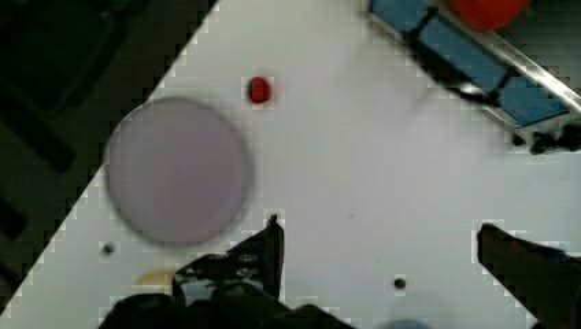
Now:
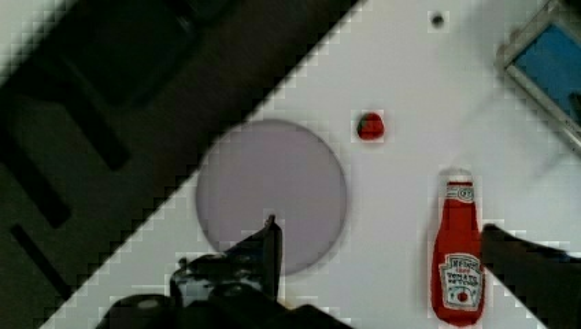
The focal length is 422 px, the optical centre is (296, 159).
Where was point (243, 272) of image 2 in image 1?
on the gripper
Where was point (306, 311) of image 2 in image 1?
on the gripper
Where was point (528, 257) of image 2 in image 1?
on the gripper
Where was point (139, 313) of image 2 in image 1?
on the gripper
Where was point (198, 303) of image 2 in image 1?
on the gripper
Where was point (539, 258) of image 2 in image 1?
on the gripper
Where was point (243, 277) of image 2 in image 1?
on the gripper
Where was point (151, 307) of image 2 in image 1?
on the gripper
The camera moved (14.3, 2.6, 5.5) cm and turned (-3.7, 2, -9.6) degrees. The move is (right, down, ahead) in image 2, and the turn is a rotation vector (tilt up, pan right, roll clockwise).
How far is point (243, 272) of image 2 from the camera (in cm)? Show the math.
In image 1: it moves with the camera, so can't triangulate
Estimated depth ≈ 11.8 cm
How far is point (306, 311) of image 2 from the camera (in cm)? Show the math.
In image 1: it moves with the camera, so can't triangulate
Estimated depth ≈ 8.7 cm
